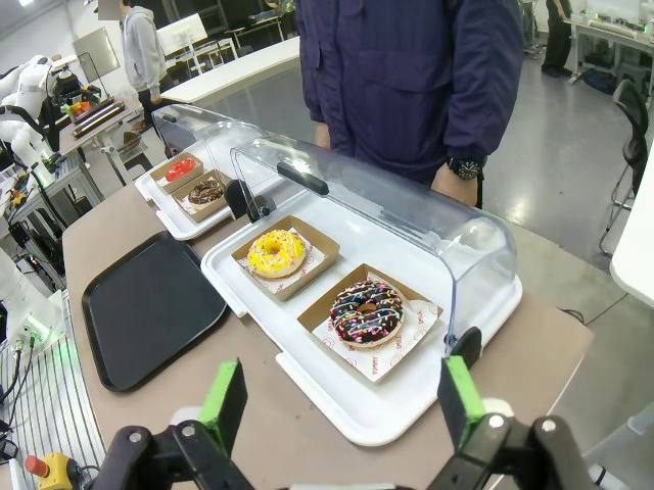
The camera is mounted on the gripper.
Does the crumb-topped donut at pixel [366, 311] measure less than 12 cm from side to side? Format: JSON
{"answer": true}

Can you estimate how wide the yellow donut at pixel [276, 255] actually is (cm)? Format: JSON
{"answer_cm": 8.8}

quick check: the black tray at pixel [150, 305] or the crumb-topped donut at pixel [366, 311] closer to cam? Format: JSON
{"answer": "crumb-topped donut"}

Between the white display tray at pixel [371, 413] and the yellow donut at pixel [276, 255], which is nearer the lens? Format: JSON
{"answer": "white display tray"}

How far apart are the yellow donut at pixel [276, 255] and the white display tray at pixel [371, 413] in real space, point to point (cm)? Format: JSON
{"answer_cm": 27.8}

